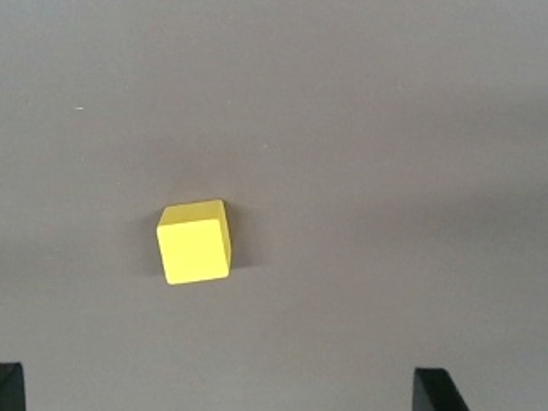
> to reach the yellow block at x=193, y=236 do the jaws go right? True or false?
false
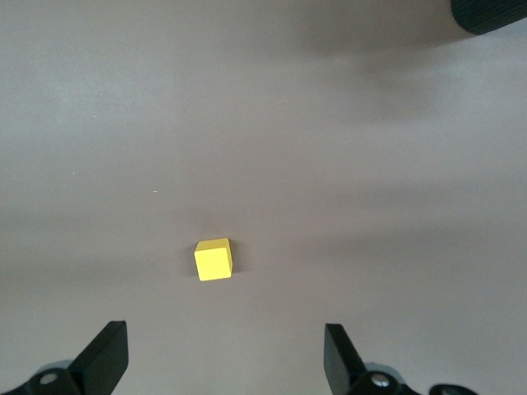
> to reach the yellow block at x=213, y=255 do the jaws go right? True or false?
false
